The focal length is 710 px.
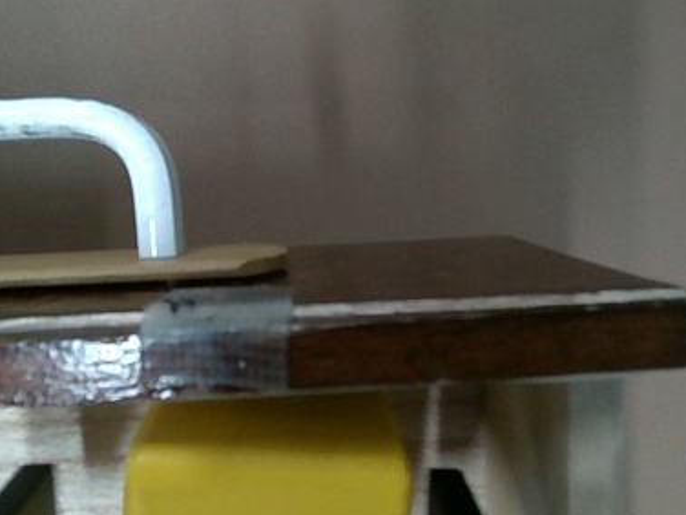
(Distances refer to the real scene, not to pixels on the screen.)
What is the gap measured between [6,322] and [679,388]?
283mm

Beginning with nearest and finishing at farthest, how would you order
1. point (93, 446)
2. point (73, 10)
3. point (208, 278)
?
point (208, 278), point (93, 446), point (73, 10)

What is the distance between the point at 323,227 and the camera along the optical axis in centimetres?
27.9

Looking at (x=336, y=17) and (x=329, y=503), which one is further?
(x=336, y=17)

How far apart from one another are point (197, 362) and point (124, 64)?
0.200 meters

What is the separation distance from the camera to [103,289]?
0.365 ft

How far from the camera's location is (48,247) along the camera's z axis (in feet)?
0.893

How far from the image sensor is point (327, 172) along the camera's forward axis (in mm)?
275

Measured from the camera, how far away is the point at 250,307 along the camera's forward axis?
3.73 inches

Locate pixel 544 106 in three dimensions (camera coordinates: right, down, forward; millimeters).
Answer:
(78, -59, 277)

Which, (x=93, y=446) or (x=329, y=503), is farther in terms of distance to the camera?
(x=93, y=446)

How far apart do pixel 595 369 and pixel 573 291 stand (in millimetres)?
10

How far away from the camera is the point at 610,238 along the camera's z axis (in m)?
0.289

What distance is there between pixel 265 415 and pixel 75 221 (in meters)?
0.171

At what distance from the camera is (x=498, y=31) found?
271 mm

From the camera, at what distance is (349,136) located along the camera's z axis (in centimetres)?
27.3

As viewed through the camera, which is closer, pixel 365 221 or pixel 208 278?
pixel 208 278

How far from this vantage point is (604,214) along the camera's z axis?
287mm

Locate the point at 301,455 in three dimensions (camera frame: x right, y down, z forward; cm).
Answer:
(-0.7, 3.5, 12.5)

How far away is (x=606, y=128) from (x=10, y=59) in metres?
0.232

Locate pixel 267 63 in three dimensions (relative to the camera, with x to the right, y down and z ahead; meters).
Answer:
(-0.029, -0.074, 0.266)

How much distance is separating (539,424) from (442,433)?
1.50 inches

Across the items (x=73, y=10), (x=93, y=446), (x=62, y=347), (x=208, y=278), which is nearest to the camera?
(x=62, y=347)
